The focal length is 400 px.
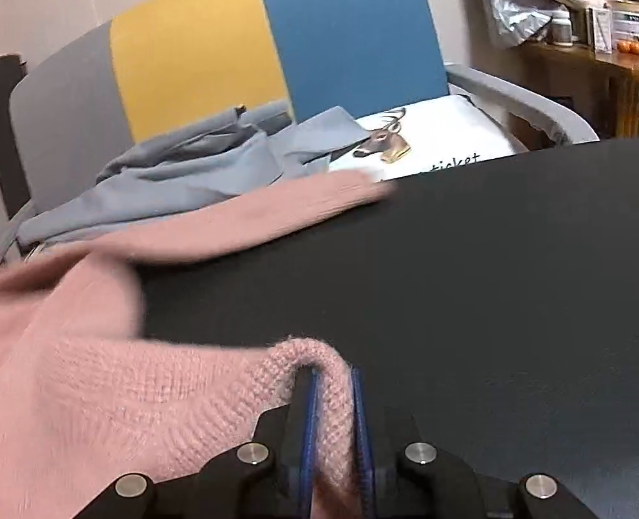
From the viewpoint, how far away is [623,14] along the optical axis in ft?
2.30

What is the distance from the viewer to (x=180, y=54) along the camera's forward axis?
30.28 inches

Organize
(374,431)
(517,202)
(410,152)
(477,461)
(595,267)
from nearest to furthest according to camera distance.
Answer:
(374,431) < (477,461) < (595,267) < (517,202) < (410,152)

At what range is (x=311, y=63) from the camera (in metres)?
0.79

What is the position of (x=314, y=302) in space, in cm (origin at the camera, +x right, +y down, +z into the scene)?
(-0.3, 3.0, 27.1)

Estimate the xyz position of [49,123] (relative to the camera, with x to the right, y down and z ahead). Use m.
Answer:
(-0.702, -0.353, 0.808)

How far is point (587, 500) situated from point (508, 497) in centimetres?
12.1

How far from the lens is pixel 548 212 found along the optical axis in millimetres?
295

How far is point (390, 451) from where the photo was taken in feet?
0.25

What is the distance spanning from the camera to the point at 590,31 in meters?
0.76

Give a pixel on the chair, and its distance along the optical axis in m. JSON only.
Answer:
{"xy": [279, 32], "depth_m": 0.766}

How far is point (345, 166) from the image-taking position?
25.92 inches

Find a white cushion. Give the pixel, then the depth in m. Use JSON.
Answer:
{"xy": [434, 141], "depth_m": 0.656}

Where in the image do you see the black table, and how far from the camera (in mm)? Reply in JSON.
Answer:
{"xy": [569, 283], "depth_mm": 227}

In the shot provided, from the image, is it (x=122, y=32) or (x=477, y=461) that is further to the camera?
(x=122, y=32)

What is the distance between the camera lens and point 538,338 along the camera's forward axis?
20.4 centimetres

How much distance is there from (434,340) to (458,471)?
0.537 ft

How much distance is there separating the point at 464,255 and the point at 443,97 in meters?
0.64

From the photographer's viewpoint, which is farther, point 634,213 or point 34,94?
point 34,94

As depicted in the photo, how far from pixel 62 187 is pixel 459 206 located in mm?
973
